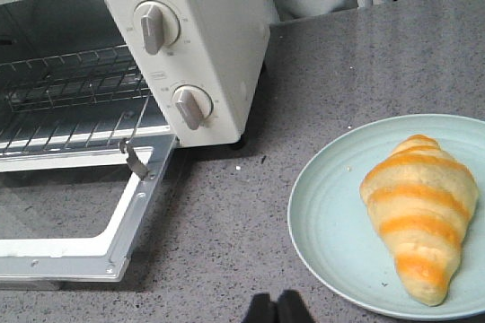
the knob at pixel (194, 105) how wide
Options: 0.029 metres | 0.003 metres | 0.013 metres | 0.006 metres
0.029 metres
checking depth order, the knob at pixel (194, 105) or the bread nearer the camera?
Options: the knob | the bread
the bread
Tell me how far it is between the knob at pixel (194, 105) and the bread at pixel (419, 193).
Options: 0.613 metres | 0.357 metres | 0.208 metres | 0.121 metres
0.208 metres
